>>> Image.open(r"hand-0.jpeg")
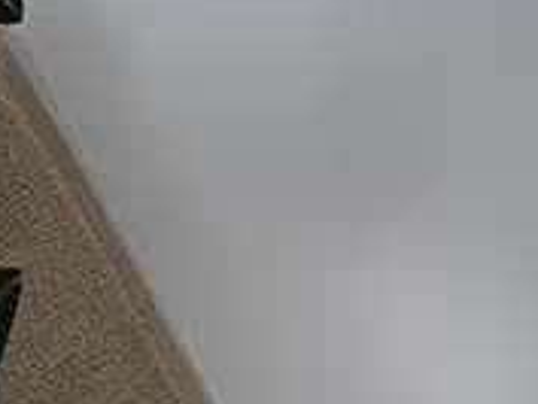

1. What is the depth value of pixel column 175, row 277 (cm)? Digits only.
23.7
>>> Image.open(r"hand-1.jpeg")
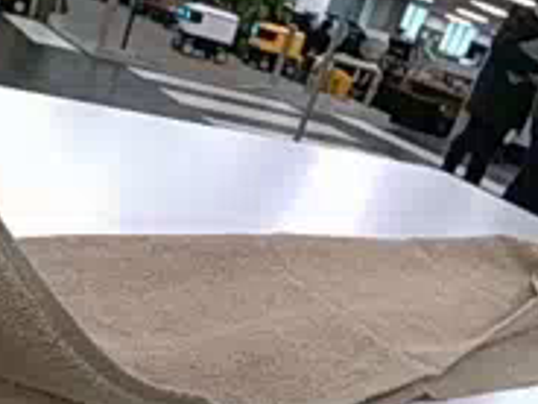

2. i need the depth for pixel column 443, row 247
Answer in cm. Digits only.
62.4
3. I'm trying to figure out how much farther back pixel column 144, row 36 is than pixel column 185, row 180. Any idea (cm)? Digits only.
606.7
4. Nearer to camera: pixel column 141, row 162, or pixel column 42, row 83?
pixel column 141, row 162
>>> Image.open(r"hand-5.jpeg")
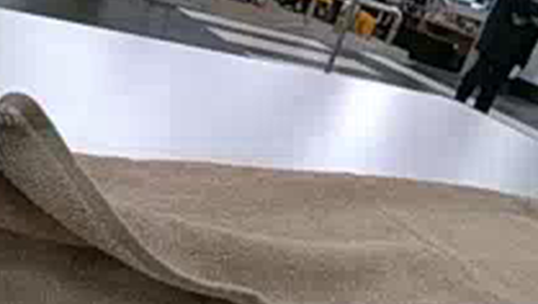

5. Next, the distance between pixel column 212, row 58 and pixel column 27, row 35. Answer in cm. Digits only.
27.8
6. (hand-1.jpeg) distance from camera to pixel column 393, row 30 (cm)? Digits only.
702.1
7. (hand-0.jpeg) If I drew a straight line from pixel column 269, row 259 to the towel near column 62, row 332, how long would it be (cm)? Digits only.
7.9
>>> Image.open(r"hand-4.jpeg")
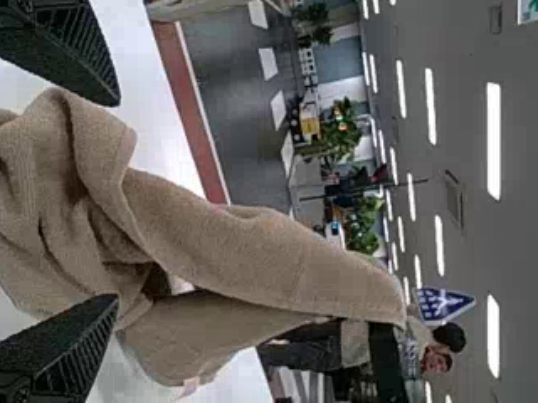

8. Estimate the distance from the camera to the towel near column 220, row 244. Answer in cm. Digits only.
28.0
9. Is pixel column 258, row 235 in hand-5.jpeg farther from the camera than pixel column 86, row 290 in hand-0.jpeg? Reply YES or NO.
YES.
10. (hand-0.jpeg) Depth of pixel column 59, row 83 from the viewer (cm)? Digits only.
21.5
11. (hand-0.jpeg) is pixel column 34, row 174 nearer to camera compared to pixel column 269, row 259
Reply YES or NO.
YES.
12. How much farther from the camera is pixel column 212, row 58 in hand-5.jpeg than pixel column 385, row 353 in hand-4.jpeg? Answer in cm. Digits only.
48.9
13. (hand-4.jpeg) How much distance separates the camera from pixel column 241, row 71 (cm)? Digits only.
467.2
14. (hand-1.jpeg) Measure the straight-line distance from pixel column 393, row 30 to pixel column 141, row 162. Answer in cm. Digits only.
678.9
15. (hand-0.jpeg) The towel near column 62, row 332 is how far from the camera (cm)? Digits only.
21.7
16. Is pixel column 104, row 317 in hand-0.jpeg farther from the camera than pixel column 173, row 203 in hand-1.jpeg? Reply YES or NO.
NO.
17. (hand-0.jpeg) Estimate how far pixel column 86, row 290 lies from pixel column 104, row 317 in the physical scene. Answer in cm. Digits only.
1.1
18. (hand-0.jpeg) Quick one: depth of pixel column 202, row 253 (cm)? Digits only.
24.1
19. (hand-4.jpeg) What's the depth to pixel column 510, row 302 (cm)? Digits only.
416.9
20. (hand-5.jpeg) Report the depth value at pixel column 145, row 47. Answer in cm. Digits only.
71.7
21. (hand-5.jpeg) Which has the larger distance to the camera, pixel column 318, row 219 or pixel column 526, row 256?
pixel column 526, row 256
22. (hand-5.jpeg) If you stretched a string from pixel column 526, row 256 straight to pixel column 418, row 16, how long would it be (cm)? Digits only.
706.0
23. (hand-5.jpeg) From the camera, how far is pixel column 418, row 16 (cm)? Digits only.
712.4
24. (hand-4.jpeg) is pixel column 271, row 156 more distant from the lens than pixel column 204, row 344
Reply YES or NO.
YES.
